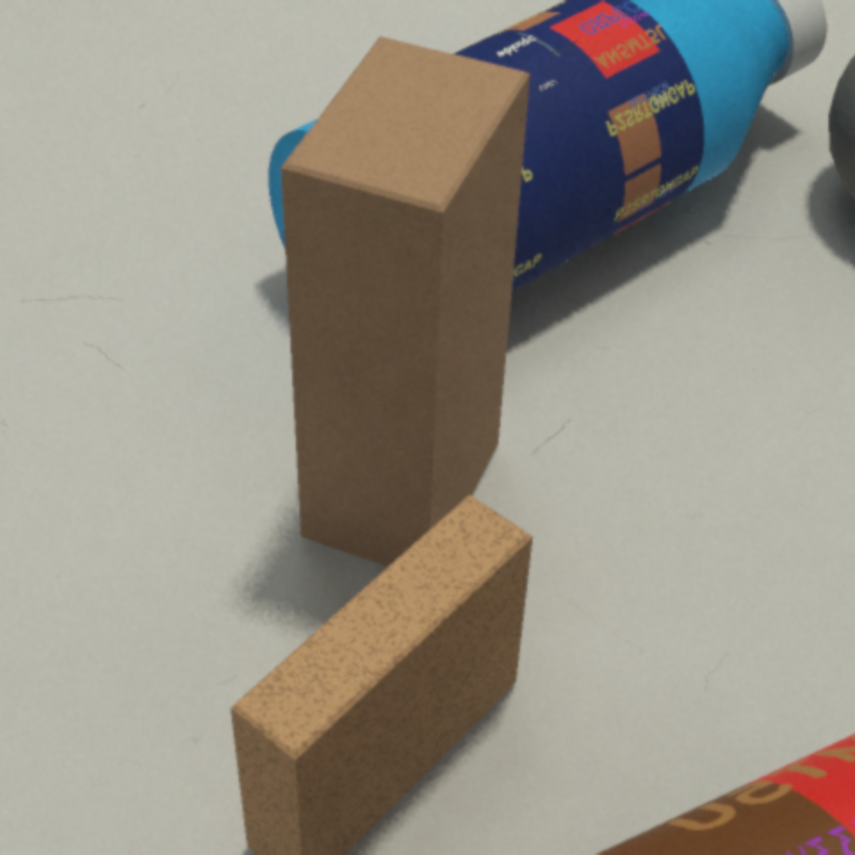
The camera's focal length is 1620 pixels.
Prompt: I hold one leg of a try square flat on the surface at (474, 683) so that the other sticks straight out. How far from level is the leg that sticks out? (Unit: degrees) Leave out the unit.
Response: 0

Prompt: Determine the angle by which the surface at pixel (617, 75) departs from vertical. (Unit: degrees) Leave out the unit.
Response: 58

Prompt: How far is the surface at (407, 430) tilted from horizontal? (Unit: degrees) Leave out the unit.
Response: 90

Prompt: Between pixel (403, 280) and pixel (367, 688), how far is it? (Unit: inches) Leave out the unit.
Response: 2.8

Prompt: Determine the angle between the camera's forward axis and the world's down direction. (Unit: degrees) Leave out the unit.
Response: 42

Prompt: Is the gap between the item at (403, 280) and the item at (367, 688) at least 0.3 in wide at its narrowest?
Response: Yes.

